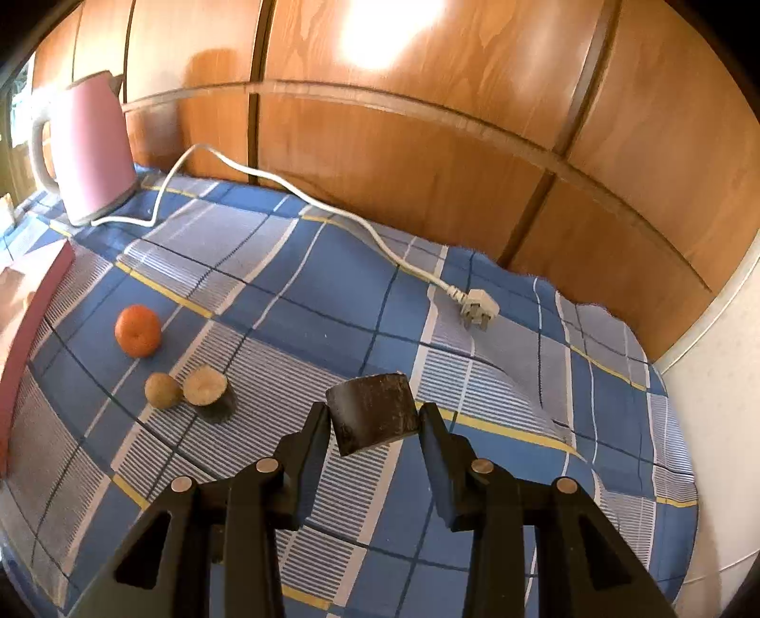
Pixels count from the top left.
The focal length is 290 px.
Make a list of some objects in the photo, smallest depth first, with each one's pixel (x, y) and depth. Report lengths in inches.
- small brown nut: [162, 391]; 6.1 in
- white power cord: [478, 307]; 10.3 in

